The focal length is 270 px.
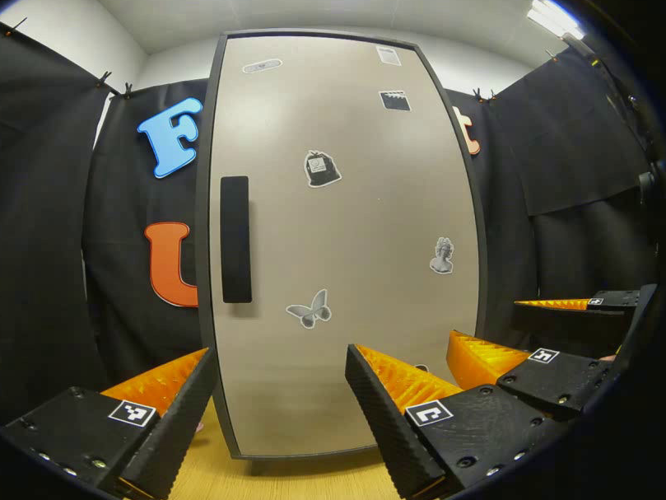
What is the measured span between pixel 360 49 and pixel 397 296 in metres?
0.47

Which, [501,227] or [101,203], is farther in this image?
[501,227]

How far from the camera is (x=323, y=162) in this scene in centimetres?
30.9

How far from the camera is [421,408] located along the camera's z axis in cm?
7.4

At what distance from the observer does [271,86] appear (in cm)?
30.3

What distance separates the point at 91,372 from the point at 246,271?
34.88 inches

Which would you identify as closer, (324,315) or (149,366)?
(324,315)

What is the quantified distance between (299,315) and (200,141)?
0.897ft

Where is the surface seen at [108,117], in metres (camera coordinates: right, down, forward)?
(-0.917, -0.633, 0.660)

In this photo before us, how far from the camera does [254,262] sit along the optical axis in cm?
28.3

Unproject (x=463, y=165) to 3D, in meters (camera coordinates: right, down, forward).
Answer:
(0.207, -0.140, 0.354)

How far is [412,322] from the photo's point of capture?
1.063ft

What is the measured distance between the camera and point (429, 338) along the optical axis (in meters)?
0.33

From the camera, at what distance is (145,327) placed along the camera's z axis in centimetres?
67.9

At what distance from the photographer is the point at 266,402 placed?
0.28 metres

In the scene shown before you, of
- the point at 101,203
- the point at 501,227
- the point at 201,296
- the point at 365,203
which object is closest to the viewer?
the point at 201,296

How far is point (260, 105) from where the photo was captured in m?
0.30

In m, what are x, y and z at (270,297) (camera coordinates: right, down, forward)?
(-0.069, 0.062, 0.286)

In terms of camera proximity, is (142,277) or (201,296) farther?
(142,277)

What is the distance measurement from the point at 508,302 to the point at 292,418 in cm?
99.3

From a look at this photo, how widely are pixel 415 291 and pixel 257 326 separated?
0.20 metres

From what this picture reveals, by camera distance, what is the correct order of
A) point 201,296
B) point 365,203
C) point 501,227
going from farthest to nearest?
1. point 501,227
2. point 365,203
3. point 201,296

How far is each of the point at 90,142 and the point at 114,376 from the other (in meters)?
1.04
